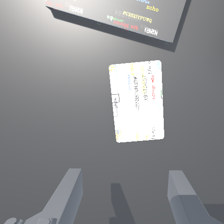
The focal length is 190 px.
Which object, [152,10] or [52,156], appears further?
[52,156]

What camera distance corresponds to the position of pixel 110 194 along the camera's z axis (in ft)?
0.778

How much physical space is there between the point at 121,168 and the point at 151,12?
0.167 meters

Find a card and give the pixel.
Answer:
(137,101)

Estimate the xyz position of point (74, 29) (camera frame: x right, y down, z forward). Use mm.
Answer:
(-38, -82, 195)

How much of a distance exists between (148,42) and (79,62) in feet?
0.241

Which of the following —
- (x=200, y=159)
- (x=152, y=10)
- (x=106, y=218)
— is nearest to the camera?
(x=152, y=10)

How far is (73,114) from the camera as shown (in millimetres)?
215

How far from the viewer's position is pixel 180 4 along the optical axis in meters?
0.171

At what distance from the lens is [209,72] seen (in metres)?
0.198

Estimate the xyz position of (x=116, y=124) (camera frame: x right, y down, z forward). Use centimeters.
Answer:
(0.5, 1.4, 21.5)

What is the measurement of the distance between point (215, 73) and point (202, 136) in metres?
0.071

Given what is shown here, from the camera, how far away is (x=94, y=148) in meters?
0.224

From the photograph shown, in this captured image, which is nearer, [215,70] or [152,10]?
[152,10]

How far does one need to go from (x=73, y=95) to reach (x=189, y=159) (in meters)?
0.151

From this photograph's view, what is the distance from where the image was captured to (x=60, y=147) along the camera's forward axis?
225 mm

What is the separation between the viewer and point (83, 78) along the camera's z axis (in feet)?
0.675

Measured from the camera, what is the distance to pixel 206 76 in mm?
199
